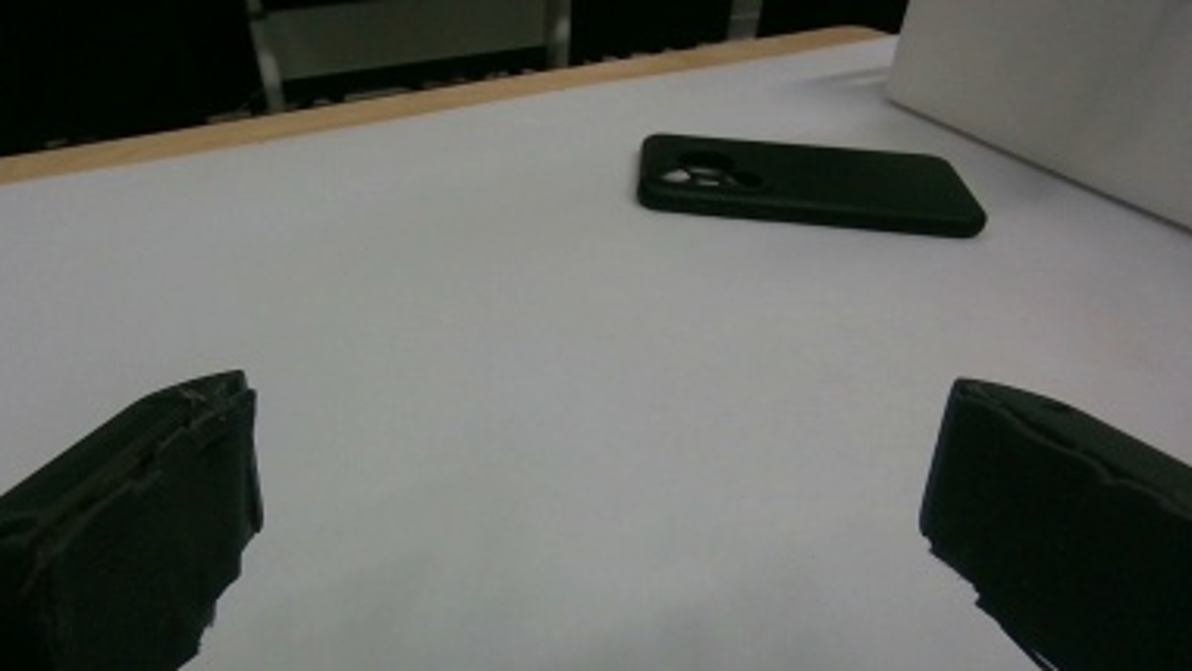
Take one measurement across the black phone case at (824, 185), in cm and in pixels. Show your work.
Physical span ≈ 16.1 cm
Endpoints: (643, 169), (974, 199)
Apparent span = √((974 − 643)² + (199 − 169)²) = 332 px
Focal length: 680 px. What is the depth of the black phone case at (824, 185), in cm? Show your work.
Depth = focal length × physical span ÷ apparent span = 680 × 16.1 ÷ 332 = 33.0 cm
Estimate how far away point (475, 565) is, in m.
0.18
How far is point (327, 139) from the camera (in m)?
0.40
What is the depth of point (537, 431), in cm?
22.1
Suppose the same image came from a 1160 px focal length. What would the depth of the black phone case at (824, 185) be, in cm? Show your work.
Depth = focal length × physical span ÷ apparent span = 1160 × 16.1 ÷ 332 = 56.3 cm
